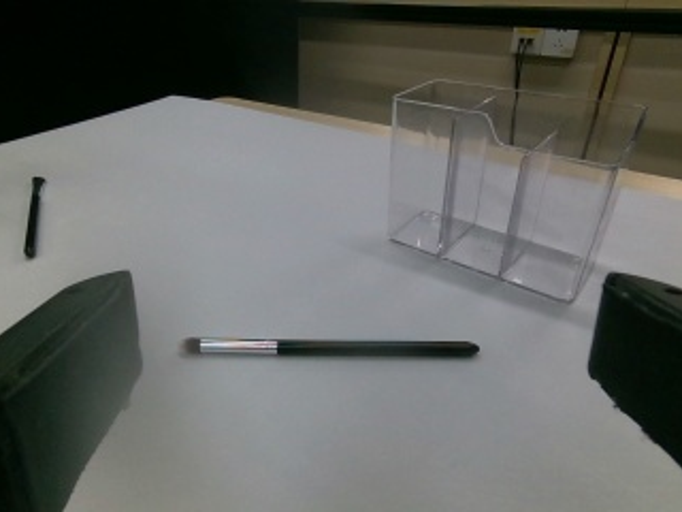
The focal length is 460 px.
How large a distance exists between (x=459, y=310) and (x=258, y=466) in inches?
5.55

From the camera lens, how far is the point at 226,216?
36.9cm

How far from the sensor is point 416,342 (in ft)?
0.79

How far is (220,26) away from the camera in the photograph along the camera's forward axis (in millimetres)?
1140

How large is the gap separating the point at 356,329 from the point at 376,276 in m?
0.05

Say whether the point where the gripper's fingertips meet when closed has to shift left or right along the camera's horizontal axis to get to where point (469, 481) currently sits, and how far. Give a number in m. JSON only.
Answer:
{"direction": "right", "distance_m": 0.046}

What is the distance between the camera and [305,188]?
0.41 m

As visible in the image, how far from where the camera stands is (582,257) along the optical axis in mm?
254

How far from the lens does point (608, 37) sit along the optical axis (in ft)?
4.08

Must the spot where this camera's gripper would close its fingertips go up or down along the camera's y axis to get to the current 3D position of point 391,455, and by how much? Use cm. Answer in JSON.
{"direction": "down", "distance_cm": 7.6}

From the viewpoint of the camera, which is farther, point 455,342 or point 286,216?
point 286,216

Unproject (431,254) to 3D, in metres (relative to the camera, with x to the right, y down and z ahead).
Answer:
(0.061, -0.001, 0.316)

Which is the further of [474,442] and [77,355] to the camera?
[474,442]

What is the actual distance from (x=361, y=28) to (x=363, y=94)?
221 mm

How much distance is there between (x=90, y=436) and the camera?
7.0 cm

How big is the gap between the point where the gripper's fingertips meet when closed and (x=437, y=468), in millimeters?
113

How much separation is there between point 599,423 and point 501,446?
0.152 feet

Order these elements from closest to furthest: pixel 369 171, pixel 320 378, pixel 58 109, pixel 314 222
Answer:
pixel 320 378, pixel 314 222, pixel 369 171, pixel 58 109

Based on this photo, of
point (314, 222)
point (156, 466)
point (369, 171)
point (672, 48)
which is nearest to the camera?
point (156, 466)

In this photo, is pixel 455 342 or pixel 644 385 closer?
pixel 644 385

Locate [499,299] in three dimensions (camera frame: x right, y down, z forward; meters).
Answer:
(0.093, 0.026, 0.277)

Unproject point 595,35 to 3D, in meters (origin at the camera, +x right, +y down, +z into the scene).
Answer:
(0.678, -0.589, 1.254)

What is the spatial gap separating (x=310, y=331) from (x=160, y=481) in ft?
0.34

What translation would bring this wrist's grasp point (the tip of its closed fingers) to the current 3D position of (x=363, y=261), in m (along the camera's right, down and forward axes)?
(0.011, -0.003, 0.200)

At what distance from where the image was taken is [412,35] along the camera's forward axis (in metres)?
1.50

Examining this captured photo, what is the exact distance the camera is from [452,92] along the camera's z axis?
0.31m

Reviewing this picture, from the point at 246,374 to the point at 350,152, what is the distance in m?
0.31
